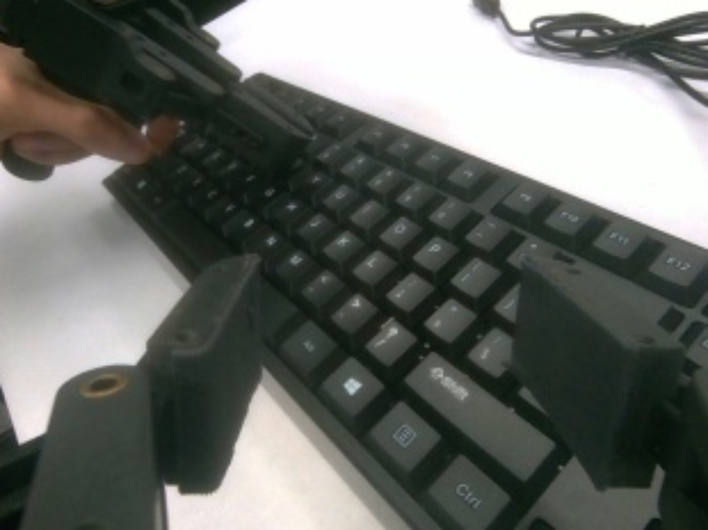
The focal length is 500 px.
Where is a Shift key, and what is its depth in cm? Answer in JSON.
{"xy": [471, 410], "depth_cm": 14.6}
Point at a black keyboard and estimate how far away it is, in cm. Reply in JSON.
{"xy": [396, 227], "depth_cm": 20.1}
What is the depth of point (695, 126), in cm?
22.6
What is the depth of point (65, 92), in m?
0.220
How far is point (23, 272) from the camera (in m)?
0.286
